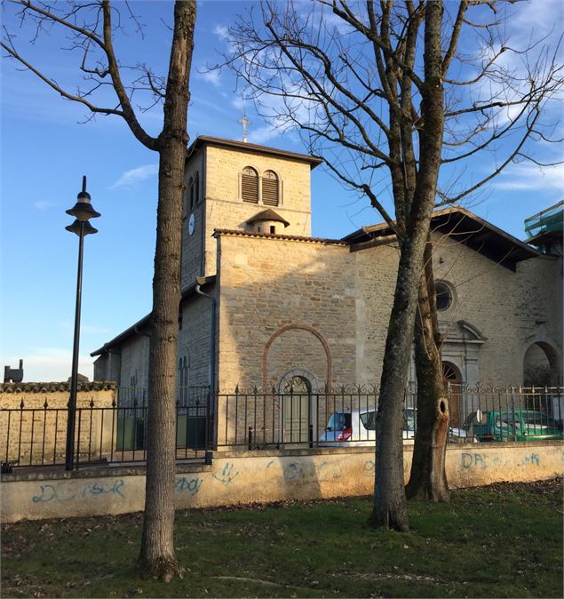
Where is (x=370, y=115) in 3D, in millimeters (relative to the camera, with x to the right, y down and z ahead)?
(1382, -2867, 9562)

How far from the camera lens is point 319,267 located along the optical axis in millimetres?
18922

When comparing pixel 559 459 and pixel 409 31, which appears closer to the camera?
pixel 409 31

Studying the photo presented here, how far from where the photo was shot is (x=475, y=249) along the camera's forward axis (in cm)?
2170

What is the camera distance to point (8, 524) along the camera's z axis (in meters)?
7.89

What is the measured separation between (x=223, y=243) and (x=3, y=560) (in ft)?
40.2

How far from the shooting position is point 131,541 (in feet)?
22.4

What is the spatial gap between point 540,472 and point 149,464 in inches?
359

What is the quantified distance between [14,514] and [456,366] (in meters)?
16.2

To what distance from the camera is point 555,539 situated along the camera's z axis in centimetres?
712

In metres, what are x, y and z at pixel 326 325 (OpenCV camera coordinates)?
(1.35, 0.80, 18.70)

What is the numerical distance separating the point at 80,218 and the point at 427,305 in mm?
5581

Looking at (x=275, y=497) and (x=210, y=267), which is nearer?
(x=275, y=497)

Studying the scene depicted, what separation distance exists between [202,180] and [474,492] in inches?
864

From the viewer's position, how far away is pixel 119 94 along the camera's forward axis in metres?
6.22

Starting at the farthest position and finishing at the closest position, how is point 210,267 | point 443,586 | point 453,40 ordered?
point 210,267 > point 453,40 > point 443,586

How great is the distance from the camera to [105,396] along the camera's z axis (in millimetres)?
18047

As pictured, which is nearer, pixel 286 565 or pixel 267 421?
pixel 286 565

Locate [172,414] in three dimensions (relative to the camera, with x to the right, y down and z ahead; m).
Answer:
(-0.99, 1.04, 5.56)

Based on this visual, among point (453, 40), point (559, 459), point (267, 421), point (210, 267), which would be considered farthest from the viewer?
point (210, 267)

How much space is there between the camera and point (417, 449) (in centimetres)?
932

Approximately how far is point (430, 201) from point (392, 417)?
2.88 metres

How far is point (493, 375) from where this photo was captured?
21.3m
